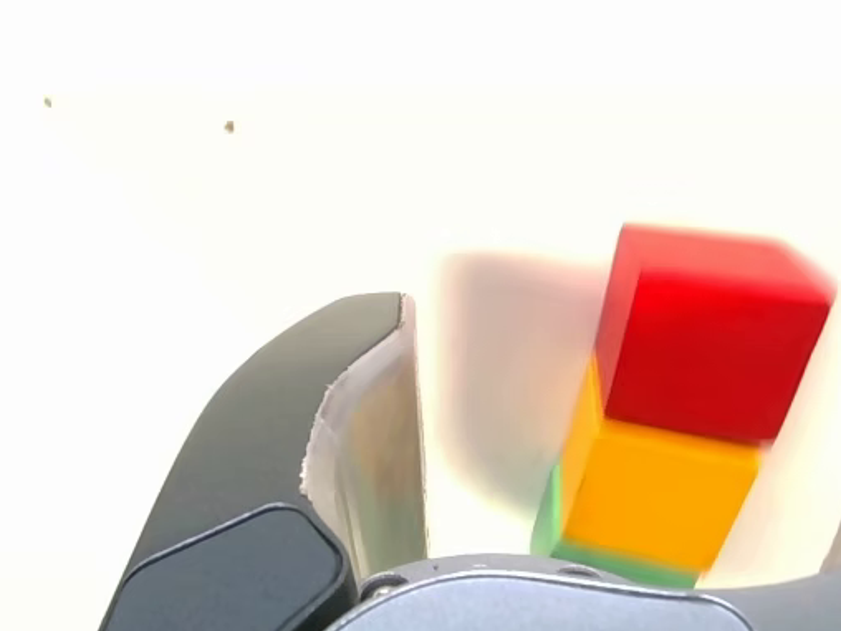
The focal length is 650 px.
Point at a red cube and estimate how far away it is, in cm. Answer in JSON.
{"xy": [714, 318], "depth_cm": 14.4}
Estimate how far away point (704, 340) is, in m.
0.15
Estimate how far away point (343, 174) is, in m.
0.18
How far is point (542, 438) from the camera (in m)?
0.21
